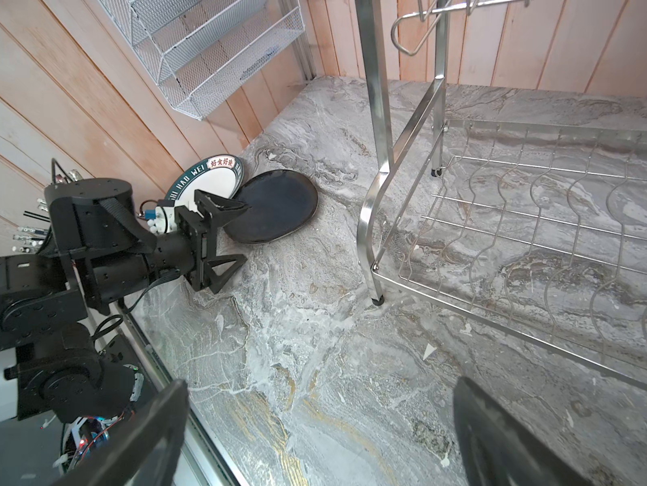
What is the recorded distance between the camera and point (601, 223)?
33.3 centimetres

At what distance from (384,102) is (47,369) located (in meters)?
0.400

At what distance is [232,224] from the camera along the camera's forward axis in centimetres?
50.7

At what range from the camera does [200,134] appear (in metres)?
0.651

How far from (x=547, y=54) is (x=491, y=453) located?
0.622 meters

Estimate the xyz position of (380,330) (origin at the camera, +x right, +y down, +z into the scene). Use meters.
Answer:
(0.070, 0.102, 0.341)

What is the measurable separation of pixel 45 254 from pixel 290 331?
0.284 metres

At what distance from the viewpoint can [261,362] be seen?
0.363 metres

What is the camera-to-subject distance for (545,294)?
31.0cm

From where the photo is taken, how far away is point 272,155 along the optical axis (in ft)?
2.022

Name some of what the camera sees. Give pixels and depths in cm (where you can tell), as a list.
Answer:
- black plate (274,205): 51.7 cm
- dark-rimmed lettered plate (206,176): 62.8 cm
- white mesh organiser (210,55)

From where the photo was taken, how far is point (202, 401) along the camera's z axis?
1.172 ft

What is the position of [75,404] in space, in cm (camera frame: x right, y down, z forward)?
(-27.3, 16.6, 29.6)

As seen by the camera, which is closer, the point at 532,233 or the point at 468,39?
the point at 532,233

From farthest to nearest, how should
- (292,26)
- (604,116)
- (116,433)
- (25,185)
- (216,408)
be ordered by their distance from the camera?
(292,26), (25,185), (604,116), (216,408), (116,433)

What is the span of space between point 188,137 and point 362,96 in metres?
0.421

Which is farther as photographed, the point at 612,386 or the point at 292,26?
the point at 292,26

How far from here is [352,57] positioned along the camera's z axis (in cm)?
69.1
